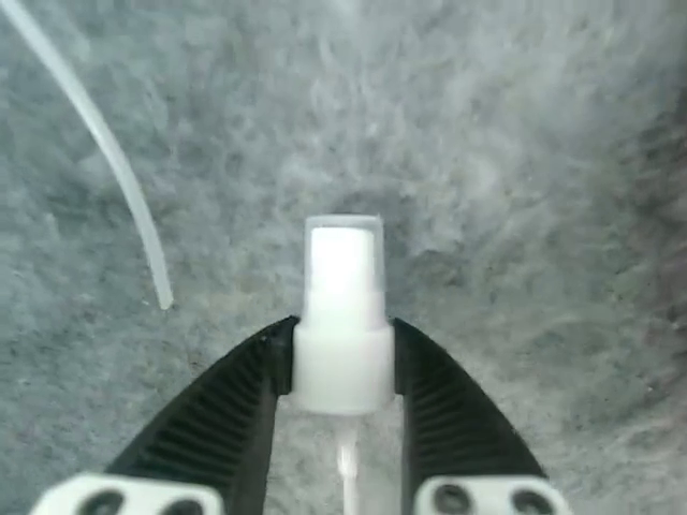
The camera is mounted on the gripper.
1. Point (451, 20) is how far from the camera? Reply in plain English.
Point (451, 20) is at a depth of 9.4 centimeters.
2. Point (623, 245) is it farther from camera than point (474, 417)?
yes
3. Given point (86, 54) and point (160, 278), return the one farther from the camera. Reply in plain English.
Of point (86, 54) and point (160, 278), the camera is farther from point (160, 278).
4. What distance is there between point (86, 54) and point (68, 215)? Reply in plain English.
Point (86, 54) and point (68, 215) are 3.9 centimeters apart.
